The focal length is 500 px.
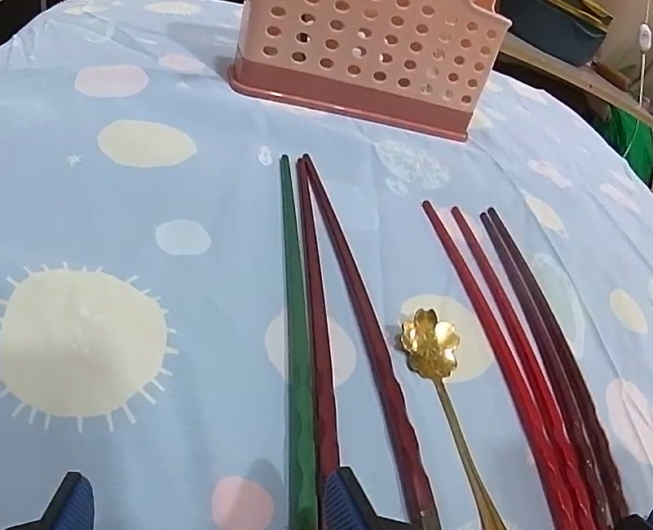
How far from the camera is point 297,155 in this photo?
284 millimetres

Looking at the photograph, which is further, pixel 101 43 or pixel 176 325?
pixel 101 43

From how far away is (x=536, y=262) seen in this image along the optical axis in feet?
0.917

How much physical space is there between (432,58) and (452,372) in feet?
0.774

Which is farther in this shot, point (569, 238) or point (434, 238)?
point (569, 238)

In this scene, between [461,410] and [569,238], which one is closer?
[461,410]

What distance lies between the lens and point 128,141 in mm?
252

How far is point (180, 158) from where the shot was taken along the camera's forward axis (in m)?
0.252

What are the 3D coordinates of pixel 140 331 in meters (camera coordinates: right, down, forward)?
(-0.065, 0.023, 0.165)

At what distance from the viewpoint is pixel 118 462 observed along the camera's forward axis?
12.9 cm

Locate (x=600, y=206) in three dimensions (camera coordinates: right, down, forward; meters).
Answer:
(0.238, -0.058, 0.384)

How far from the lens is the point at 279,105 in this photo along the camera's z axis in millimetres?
328

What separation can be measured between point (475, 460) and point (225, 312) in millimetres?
109

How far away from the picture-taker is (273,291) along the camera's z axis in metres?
0.199

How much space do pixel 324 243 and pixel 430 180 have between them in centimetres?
10.7

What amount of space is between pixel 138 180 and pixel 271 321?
103 millimetres

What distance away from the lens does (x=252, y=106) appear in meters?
0.318
